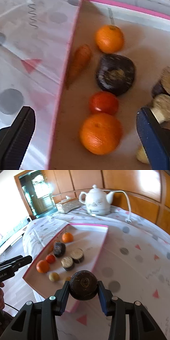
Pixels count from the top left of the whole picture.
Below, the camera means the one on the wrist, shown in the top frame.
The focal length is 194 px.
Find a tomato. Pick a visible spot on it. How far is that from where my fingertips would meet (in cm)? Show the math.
Where the fingertips would meet: at (84, 108), depth ≈ 13.1 cm
Tomato: at (104, 103), depth ≈ 18.8 cm
Ahead = object depth - fingertip depth = 18.8 - 13.1 = 5.7 cm
Right of the fingertips ≈ 1.9 cm
Down from the fingertips ≈ 0.9 cm
Distance = √(ahead² + right² + down²) = √(5.7² + 1.9² + 0.9²) = 6.1 cm
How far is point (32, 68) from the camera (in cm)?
23.1
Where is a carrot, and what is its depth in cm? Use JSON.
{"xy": [79, 61], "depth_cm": 22.9}
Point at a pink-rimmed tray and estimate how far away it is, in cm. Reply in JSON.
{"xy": [149, 46], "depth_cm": 29.8}
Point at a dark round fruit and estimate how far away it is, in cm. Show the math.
Pixel: (115, 74)
Edges: (97, 67), (134, 81)
Apparent size = √((134 - 97)² + (81 - 67)²) = 40 px
Real size ≈ 4.5 cm
Depth = focal length × real size / apparent size = 194 × 4.5 / 40 = 21.8 cm
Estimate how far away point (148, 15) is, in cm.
32.9
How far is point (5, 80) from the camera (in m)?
0.21
